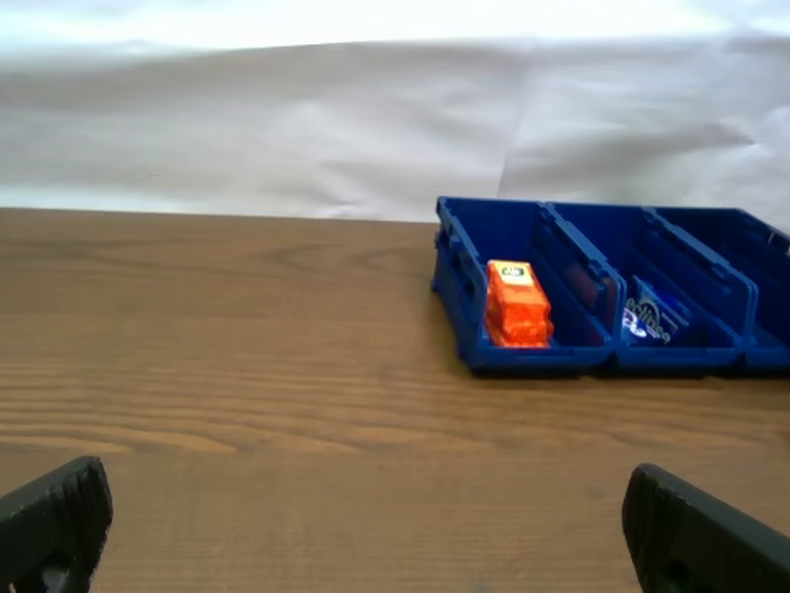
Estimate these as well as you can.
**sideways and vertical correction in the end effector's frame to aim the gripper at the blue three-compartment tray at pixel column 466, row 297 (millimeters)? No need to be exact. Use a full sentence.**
It's 63 millimetres to the right and 102 millimetres down in the gripper's frame.

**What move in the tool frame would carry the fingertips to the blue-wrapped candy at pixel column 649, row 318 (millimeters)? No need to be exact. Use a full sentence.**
Shift 214 millimetres to the right, 130 millimetres down and 315 millimetres forward.

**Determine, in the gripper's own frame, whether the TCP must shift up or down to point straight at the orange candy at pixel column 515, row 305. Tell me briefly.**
It's down.

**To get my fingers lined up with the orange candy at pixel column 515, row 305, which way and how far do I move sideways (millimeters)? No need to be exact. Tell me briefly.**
103 millimetres to the right, more or less.

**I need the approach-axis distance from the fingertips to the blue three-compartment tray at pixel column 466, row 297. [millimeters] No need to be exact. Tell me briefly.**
Around 287 millimetres forward.

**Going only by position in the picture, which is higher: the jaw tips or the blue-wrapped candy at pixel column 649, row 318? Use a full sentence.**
In the picture, the blue-wrapped candy at pixel column 649, row 318 appears higher than the jaw tips.

